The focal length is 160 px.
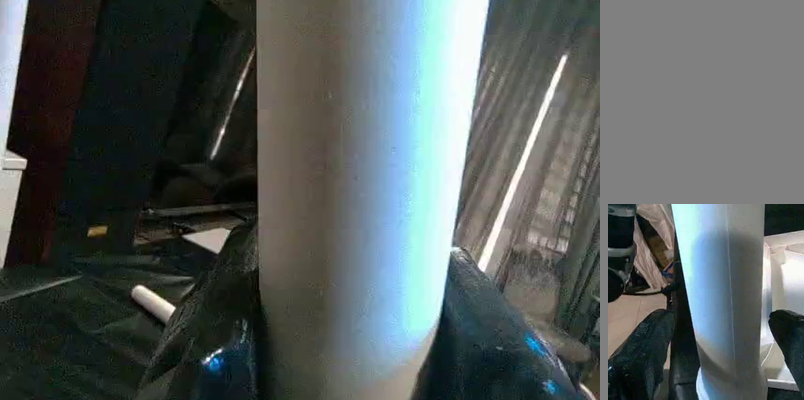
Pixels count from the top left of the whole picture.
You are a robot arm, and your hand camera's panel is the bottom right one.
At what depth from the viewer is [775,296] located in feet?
0.958

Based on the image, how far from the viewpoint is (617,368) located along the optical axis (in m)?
0.055

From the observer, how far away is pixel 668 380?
0.859 ft

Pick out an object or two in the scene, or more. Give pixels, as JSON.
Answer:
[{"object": "leg", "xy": [722, 297]}]

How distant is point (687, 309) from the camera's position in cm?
36.2

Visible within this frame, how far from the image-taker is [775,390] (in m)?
0.213

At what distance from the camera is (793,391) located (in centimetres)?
20.4
